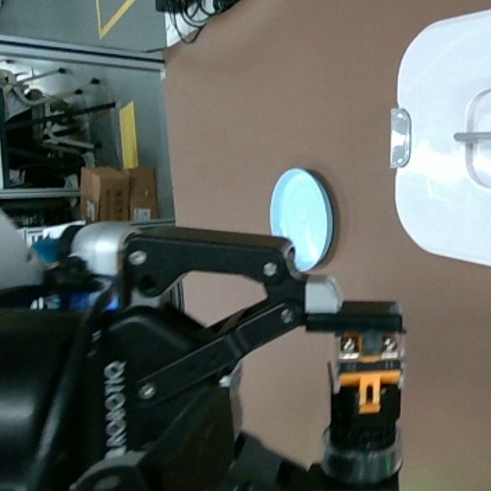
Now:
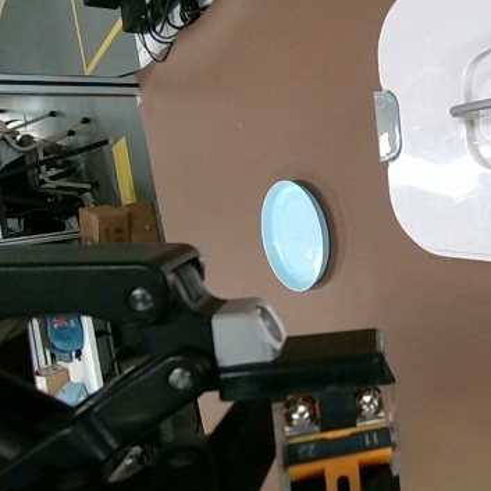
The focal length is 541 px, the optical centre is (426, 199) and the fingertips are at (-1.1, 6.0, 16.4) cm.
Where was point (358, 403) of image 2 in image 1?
[383, 343]
